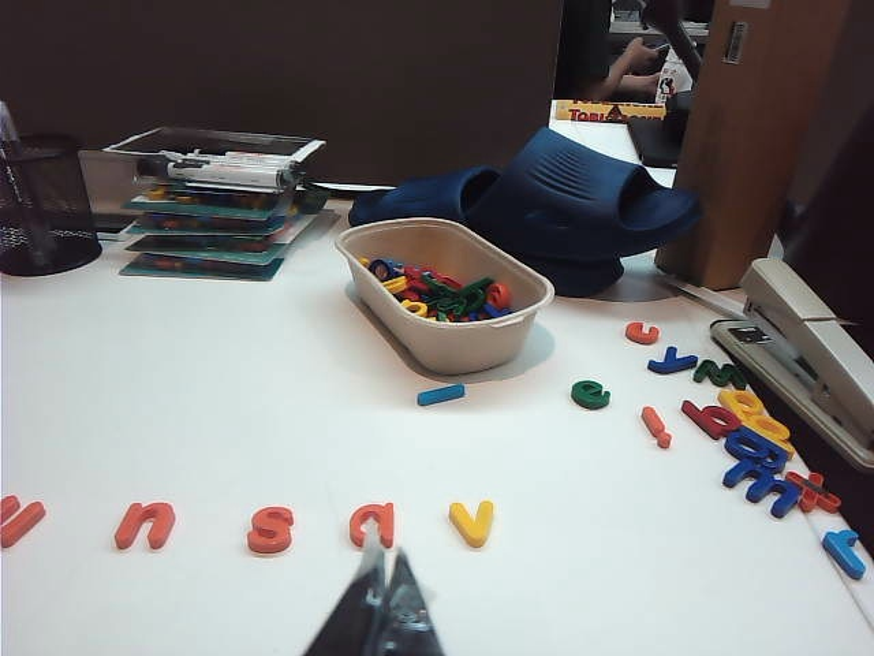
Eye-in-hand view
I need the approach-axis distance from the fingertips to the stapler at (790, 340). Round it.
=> 11 in
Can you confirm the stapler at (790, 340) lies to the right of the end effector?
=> yes
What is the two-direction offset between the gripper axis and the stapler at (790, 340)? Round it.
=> right 9 in, then down 5 in
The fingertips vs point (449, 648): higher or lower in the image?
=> higher
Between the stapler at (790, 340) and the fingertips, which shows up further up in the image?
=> the stapler at (790, 340)
